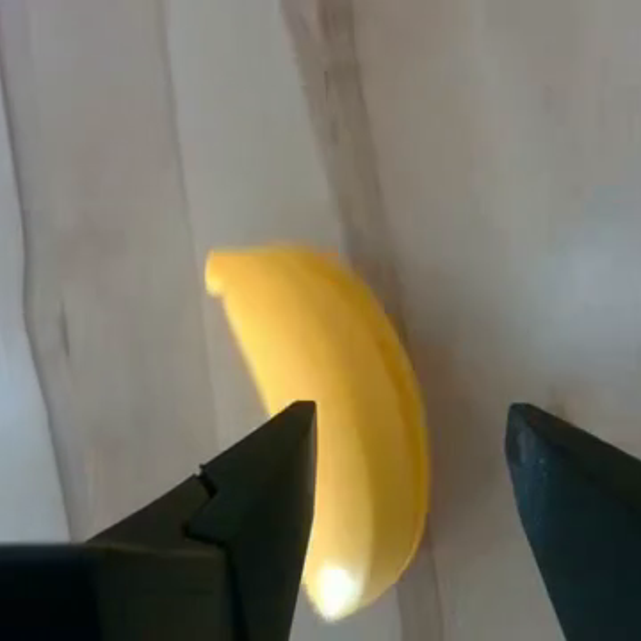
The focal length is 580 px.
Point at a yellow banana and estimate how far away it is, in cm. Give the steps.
Pixel: (317, 340)
Edge pixels: (282, 245), (393, 582)
Apparent size = sqrt((393 - 282)**2 + (582 - 245)**2) = 355 px
Real size ~ 8.5 cm
Depth = focal length * real size / apparent size = 580 * 8.5 / 355 = 13.9 cm
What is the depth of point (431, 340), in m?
0.15
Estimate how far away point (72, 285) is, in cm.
17.1
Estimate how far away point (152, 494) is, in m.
0.17
